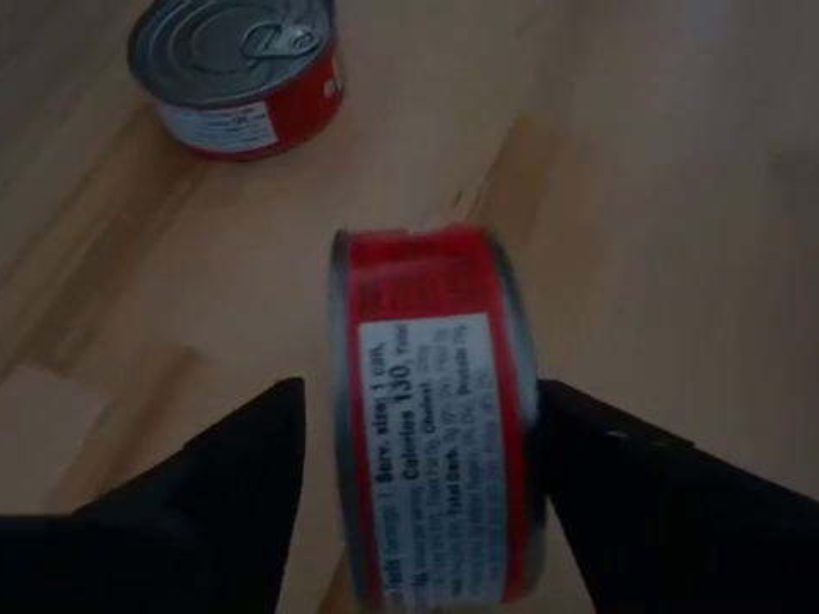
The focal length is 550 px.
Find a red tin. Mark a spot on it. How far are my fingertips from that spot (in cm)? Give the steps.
Where the fingertips would meet: pixel (426, 409), depth ≈ 11.0 cm
Red tin: pixel (434, 401), depth ≈ 8.9 cm
Ahead = object depth − fingertip depth = 8.9 − 11.0 = -2.1 cm
Right of the fingertips ≈ -0.1 cm
Down from the fingertips ≈ -0.5 cm
Total distance = √(ahead² + right² + down²) = √((-2.1)² + (-0.1)² + (-0.5)²) = 2.2 cm
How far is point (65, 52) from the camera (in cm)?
27.6
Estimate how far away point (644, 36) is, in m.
0.24
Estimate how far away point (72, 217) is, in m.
0.22
